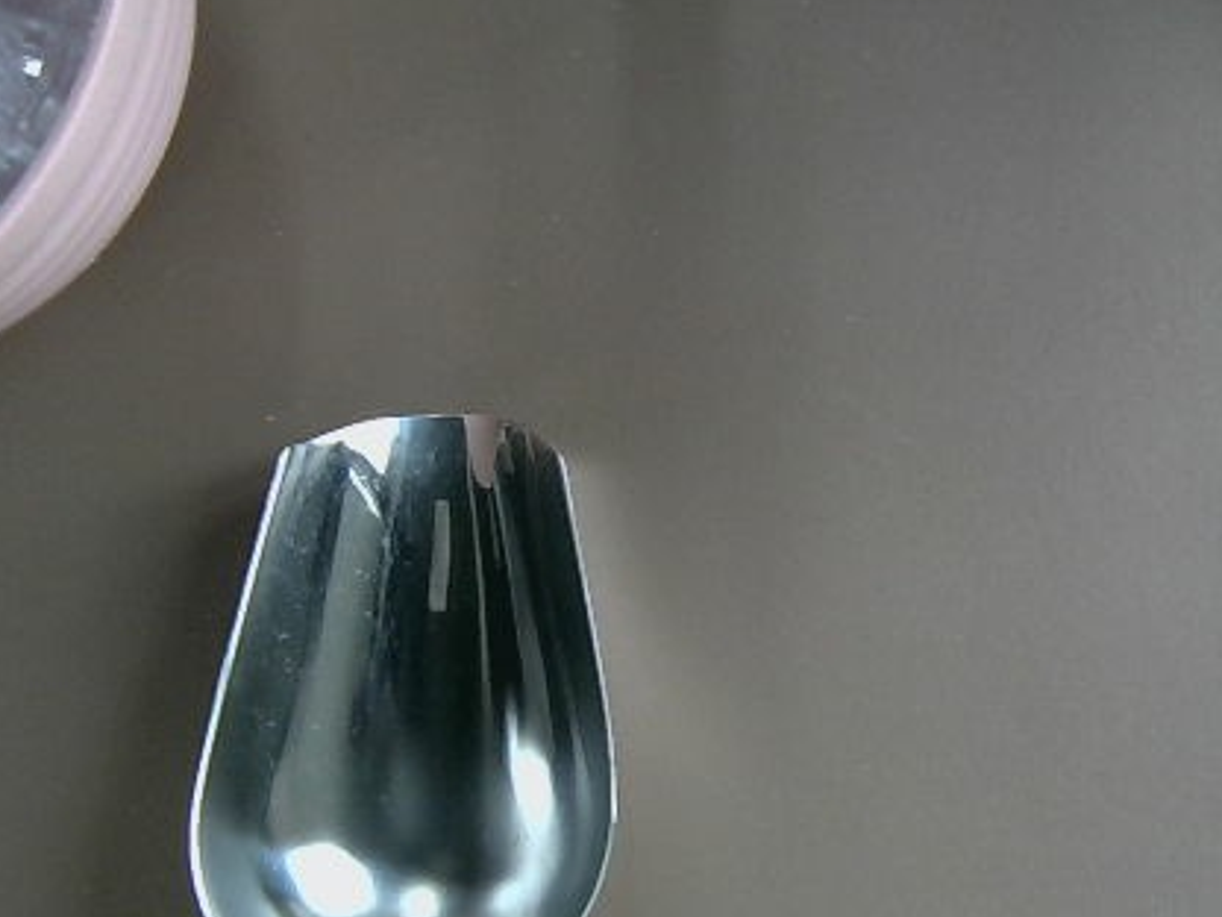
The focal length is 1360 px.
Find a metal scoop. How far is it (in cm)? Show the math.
Pixel: (400, 830)
Edges: (194, 802), (595, 893)
Apparent span = √((595 - 194)² + (893 - 802)²) = 411 px
Actual span ≈ 9.5 cm
Distance = focal length × actual span / apparent span = 1360 × 9.5 / 411 = 31.4 cm
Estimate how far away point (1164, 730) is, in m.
0.34
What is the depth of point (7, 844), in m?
0.35
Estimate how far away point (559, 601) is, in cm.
32.9
